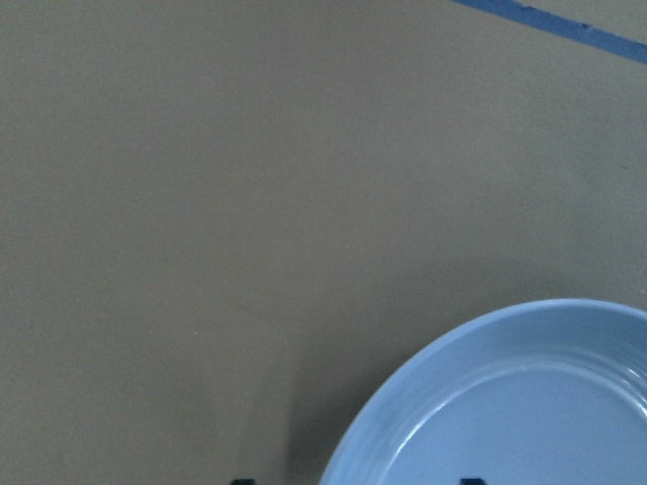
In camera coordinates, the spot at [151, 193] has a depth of 17.4 cm.
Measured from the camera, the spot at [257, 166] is 18.2 cm away.
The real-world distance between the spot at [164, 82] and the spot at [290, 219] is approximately 7.1 cm.
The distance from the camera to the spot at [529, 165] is 20.3 cm.
